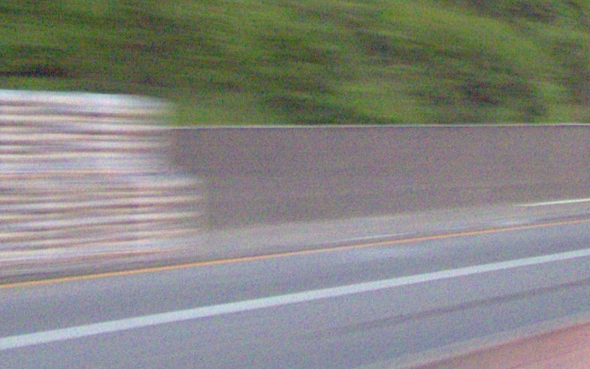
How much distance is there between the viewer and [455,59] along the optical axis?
605 inches

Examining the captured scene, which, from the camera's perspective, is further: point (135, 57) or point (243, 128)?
point (135, 57)

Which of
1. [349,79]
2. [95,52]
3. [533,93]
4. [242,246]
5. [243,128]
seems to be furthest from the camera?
[533,93]

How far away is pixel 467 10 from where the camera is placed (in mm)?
17153

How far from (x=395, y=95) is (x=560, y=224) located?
146 inches

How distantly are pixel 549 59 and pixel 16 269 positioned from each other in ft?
45.8

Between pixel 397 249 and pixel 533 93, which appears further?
pixel 533 93

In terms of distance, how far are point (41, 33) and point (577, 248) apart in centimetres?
789

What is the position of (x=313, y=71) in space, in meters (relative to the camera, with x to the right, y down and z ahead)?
(0.35, -2.00, 13.71)

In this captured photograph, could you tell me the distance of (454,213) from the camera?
41.4 ft

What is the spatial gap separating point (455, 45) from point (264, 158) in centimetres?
605

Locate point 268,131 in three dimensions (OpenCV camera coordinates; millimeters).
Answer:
(-362, -760, 11217)

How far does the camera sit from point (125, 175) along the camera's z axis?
332 inches

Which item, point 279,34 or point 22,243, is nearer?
point 22,243

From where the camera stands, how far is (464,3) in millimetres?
17047

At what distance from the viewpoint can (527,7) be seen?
21.3m

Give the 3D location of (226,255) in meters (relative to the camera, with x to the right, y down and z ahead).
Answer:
(-0.78, 0.81, 9.21)

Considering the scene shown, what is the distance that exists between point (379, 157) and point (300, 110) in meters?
2.03

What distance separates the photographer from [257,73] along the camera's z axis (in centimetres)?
1314

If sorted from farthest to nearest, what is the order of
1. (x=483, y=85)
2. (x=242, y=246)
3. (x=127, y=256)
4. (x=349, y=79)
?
(x=483, y=85) → (x=349, y=79) → (x=242, y=246) → (x=127, y=256)

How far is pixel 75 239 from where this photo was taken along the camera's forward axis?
27.0ft

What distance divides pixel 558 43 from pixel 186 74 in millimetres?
10203

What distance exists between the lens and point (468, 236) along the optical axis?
10664 mm
